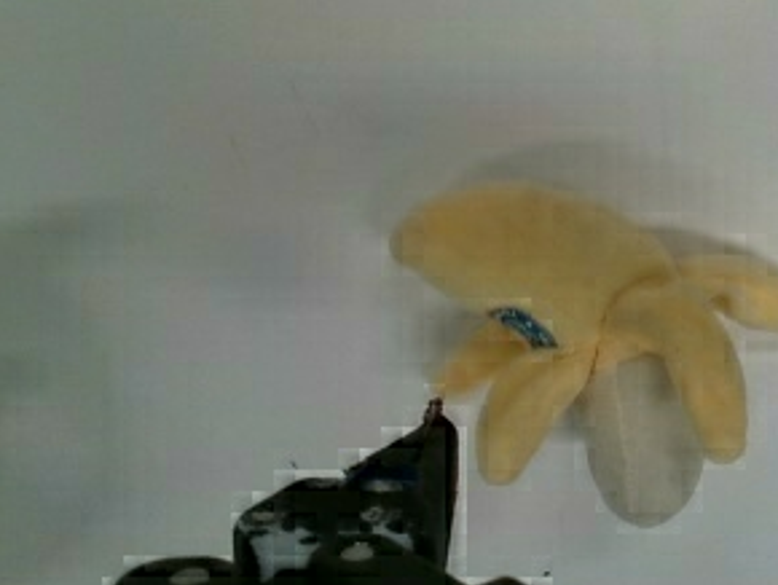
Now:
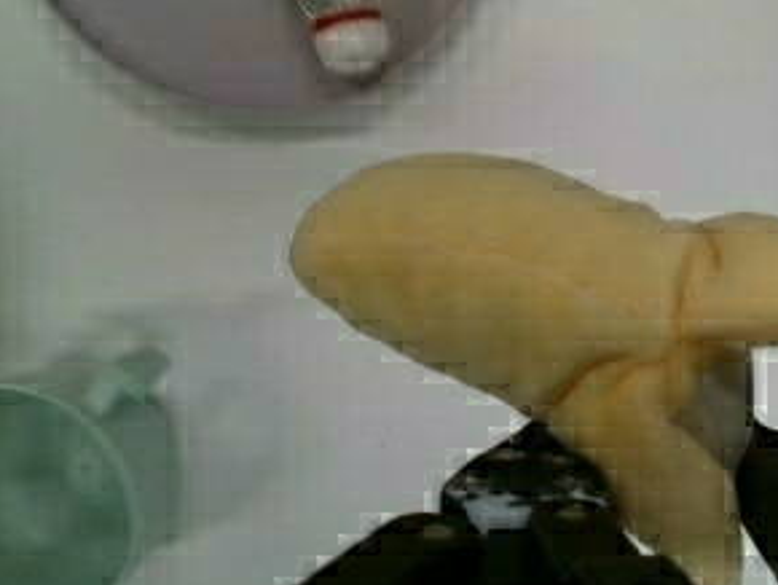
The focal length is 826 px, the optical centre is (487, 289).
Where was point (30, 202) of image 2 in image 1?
out of view
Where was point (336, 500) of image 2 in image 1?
out of view
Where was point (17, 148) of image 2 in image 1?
out of view
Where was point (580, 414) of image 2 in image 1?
moved
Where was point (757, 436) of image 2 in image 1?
on the gripper
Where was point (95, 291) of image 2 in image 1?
out of view
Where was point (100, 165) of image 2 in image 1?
out of view
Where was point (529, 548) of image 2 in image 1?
on the gripper
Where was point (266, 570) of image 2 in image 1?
out of view
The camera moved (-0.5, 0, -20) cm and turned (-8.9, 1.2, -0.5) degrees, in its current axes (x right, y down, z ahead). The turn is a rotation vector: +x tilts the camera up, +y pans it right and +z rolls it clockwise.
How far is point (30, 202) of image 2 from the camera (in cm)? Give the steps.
Match in image 1: out of view, so can't triangulate
Estimated depth ≈ 41.2 cm
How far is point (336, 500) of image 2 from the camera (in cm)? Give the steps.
Match in image 1: out of view, so can't triangulate
Estimated depth ≈ 40.7 cm
